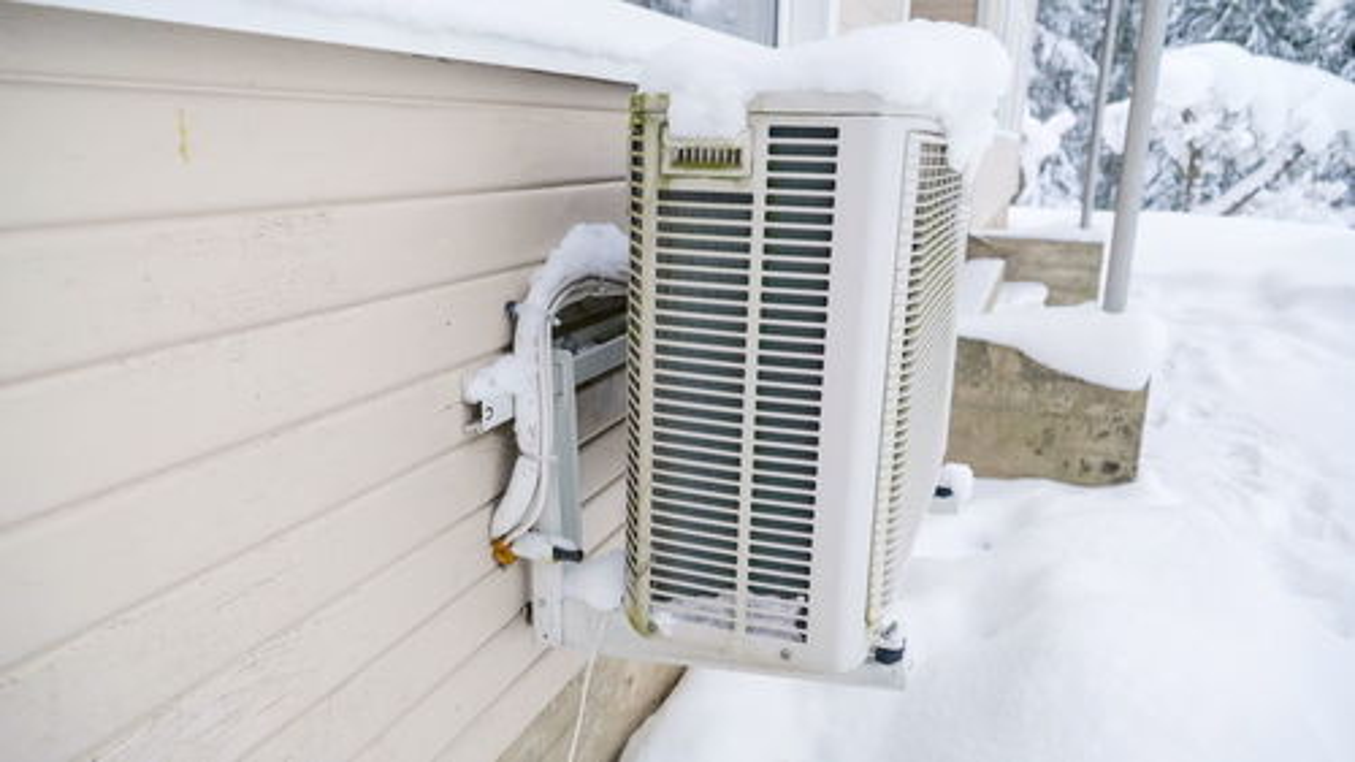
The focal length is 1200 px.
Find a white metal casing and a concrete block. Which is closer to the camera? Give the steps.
White metal casing: pixel (787, 378), depth ≈ 113.5 cm
Concrete block: pixel (1041, 421), depth ≈ 277.6 cm
Depths: 113.5 < 277.6
Answer: white metal casing
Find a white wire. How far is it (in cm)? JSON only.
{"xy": [546, 408], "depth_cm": 128.2}
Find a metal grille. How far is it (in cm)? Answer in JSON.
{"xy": [733, 391], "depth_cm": 114.9}
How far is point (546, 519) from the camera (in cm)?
133.7
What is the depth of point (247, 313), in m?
0.95
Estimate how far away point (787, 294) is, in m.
1.11
